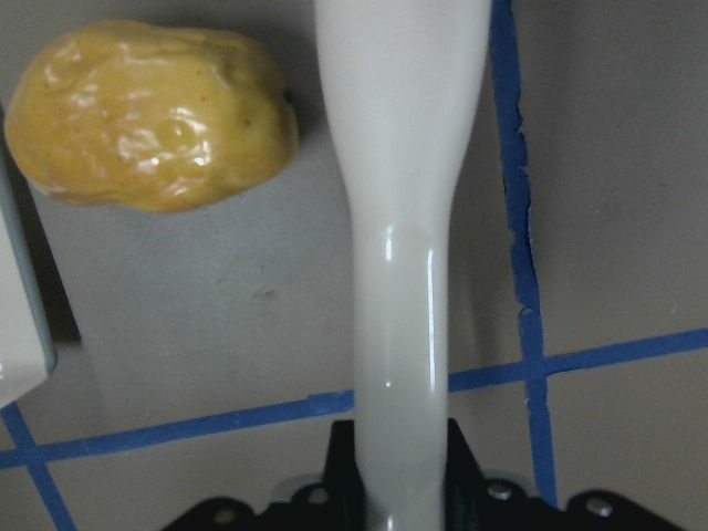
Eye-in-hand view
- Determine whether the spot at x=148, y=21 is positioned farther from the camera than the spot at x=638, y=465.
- no
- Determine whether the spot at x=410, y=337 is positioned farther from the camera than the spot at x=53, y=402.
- no
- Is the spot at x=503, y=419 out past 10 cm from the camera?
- yes
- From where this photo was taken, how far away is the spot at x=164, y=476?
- 24.5 cm
